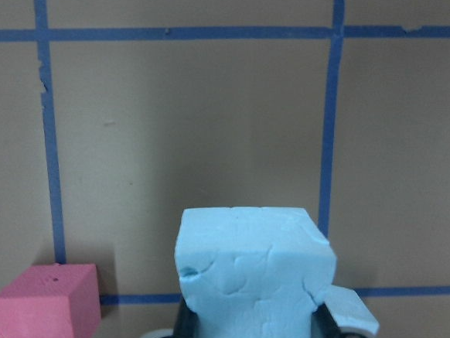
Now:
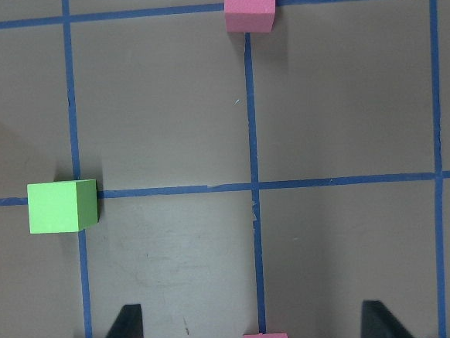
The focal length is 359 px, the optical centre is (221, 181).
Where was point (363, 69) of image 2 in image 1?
out of view
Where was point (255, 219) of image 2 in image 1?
[44, 90]
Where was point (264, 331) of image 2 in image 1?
[63, 261]
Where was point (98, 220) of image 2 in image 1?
out of view
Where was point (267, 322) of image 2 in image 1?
[67, 249]
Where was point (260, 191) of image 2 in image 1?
[52, 44]
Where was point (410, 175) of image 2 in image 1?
[292, 30]
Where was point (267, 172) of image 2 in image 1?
[61, 13]
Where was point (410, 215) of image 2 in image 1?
[289, 97]
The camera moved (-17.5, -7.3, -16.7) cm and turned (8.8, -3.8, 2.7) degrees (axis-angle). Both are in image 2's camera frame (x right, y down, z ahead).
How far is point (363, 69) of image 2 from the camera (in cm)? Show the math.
Same point in image 1: out of view, so can't triangulate
Depth ≈ 46.8 cm
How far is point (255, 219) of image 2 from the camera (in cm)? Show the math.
Same point in image 1: (44, 90)
Lens distortion: small
Without the rotation = (44, 90) rotated by (-8.8, 3.8, -2.7) degrees = (74, 156)
Shift in x = 74 − 255 = -181 px
Pixels from centre = 74 − 221 = -147 px
Depth = (focal length × move right − pixels from centre × move ahead) ÷ shift = (359 × (-17.5) − (-147) × (-16.7)) ÷ (-181) = (-6282.5 − 2454.9) ÷ (-181) = -8737.4 ÷ (-181) = 48.3 cm
